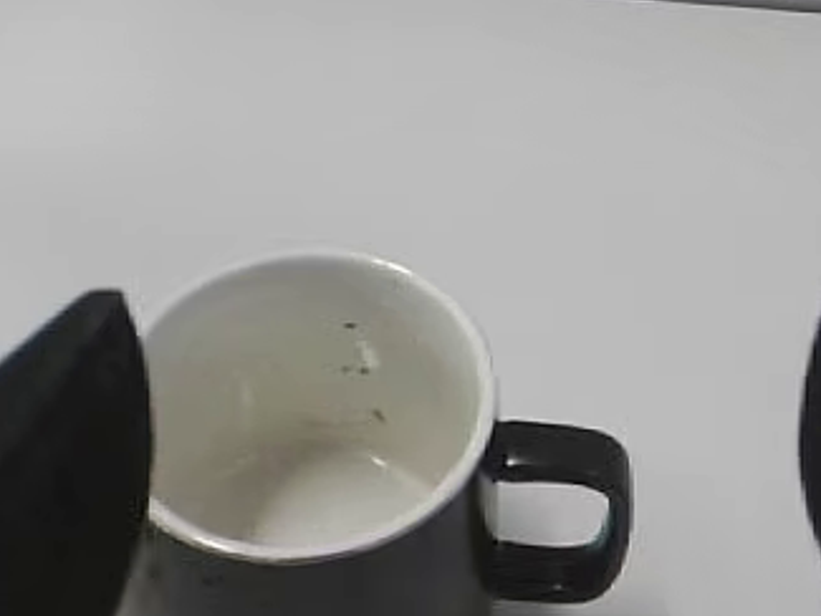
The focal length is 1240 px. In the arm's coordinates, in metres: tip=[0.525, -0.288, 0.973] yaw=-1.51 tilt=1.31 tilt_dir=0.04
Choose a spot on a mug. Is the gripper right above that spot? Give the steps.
Mug: at (314, 501)
Going straight down, the gripper lands: below the picture
Offset right in the picture ≈ -0.033 m
Offset up in the picture ≈ 0.116 m
Picture right, in the arm's axes = (cos(yaw), sin(yaw)) = (cos(-1.51), sin(-1.51)) = (0.061, -0.998)
Picture up, in the arm's axes = (-sin(yaw), cos(yaw)) = (0.998, 0.061)
Move = offset right * picture right + offset up * picture up = -0.033 * (0.061, -0.998) + 0.116 * (0.998, 0.061) = (0.114, 0.040) m
New position = tip + move = (0.525, -0.288) + (0.114, 0.040) = (0.639, -0.248) m
Length of the move = sqrt(0.114^2 + 0.040^2) = 0.121 m
Lined up (within 0.02 m)? 0.121 >= 0.02, so no
